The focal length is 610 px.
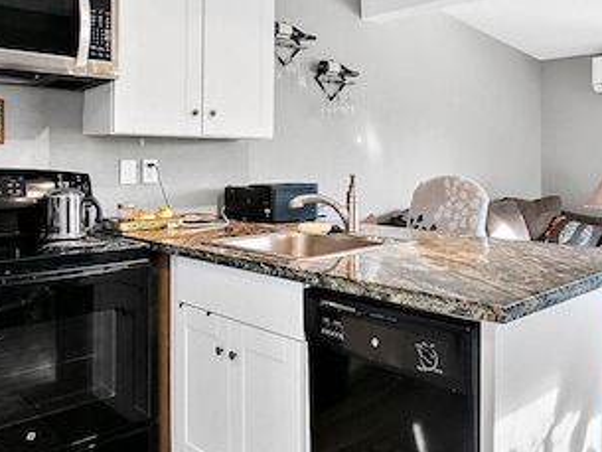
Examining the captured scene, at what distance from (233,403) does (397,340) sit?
2.64ft

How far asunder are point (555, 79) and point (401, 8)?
2.55m

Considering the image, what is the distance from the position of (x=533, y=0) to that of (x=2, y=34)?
324cm

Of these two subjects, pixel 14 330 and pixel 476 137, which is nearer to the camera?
pixel 14 330

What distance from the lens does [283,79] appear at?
3513mm

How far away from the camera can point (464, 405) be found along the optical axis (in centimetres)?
138

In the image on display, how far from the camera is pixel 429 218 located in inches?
132

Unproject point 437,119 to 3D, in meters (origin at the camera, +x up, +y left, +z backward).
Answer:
(0.80, -1.03, -4.45)

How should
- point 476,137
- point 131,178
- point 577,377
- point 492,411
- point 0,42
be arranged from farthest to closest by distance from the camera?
point 476,137, point 131,178, point 0,42, point 577,377, point 492,411

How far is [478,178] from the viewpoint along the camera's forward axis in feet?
15.9

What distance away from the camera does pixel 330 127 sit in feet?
12.4

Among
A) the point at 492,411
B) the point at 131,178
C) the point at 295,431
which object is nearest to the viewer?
the point at 492,411

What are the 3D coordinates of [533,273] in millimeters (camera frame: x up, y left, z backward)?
(-131, -630, -1575)

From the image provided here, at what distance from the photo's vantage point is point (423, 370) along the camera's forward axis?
4.75 ft

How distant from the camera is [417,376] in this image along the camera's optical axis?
1.47 metres

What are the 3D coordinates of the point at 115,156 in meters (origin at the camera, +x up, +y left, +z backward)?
(0.32, 0.80, -2.97)

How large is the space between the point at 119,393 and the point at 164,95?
1198mm

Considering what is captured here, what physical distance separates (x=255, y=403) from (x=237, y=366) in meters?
0.13

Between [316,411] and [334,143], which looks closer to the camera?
[316,411]

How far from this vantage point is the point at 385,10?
361 centimetres

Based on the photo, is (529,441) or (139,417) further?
(139,417)

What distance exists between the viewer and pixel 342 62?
12.4 ft

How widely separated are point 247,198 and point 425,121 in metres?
1.83
